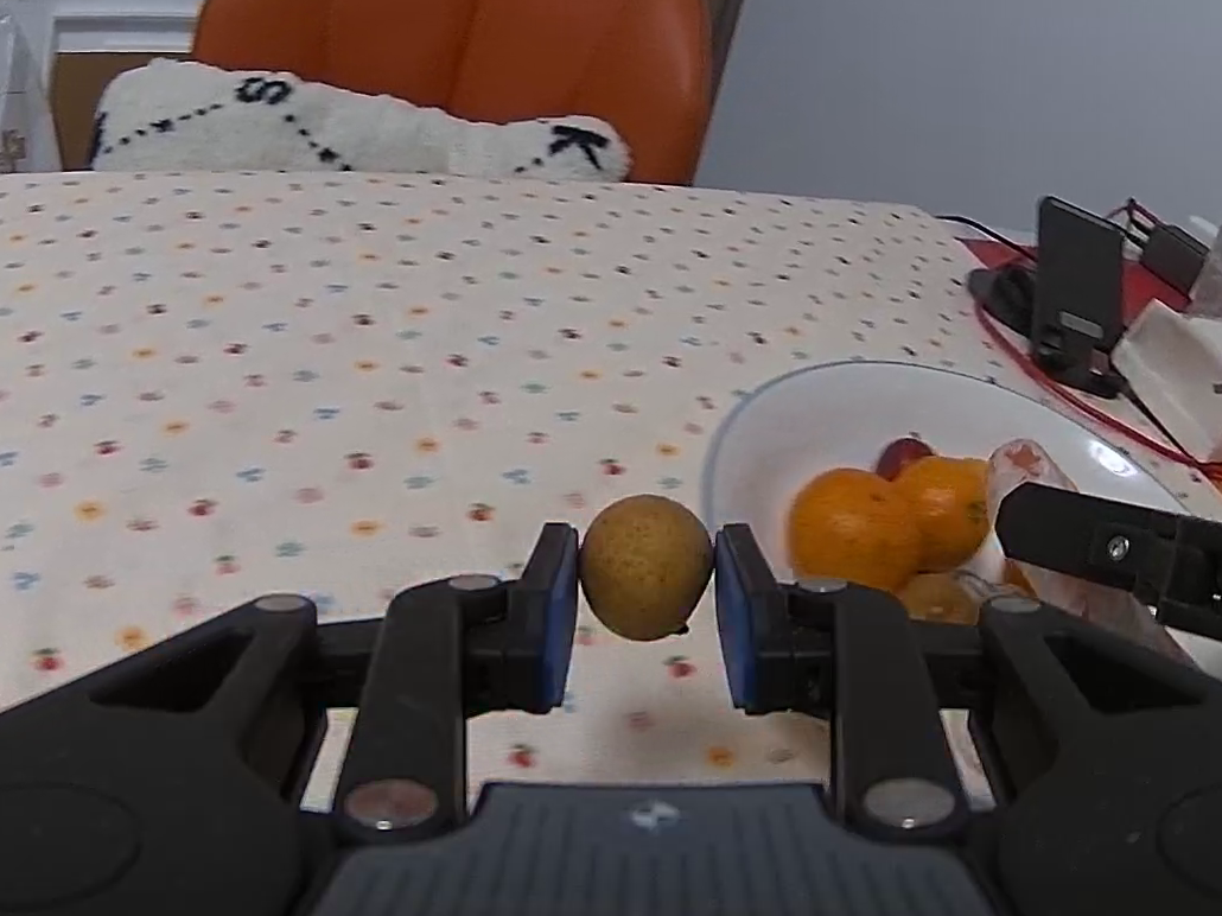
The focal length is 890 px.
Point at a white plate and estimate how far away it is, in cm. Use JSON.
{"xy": [780, 411], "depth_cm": 30.7}
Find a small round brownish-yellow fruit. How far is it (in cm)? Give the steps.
Position in the image: (645, 567)
Endpoints: (645, 495), (645, 641)
Size in the image = 641 - 495 = 146 px
Actual size ≈ 2.6 cm
Distance = focal length * actual size / size in the image = 890 * 2.6 / 146 = 15.8 cm
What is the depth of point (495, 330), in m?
0.37
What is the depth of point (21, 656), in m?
0.18
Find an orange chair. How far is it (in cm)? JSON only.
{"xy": [471, 7], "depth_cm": 77.8}
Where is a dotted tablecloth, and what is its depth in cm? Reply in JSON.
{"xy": [127, 351], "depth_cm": 29.8}
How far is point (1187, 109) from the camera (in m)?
0.89
